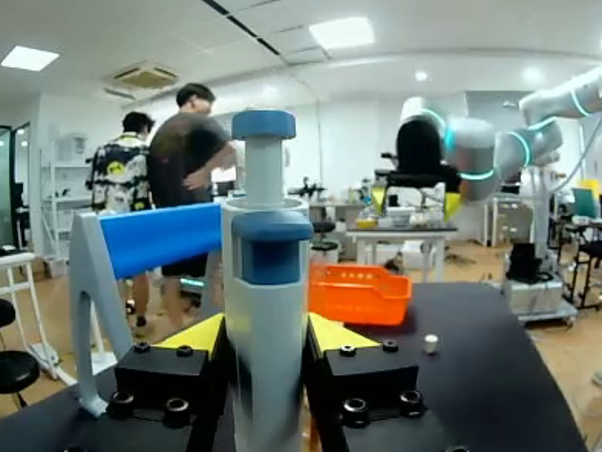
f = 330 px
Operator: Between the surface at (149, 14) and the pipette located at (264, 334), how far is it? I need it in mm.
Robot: 3102 mm
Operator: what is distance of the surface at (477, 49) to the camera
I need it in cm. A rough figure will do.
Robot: 321 cm
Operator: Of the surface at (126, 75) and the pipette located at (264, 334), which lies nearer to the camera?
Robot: the pipette located at (264, 334)
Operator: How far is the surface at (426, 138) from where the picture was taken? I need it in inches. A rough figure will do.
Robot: 17 in
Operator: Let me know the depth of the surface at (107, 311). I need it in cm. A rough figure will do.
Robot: 26 cm
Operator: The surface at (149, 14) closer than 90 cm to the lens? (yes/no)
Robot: no
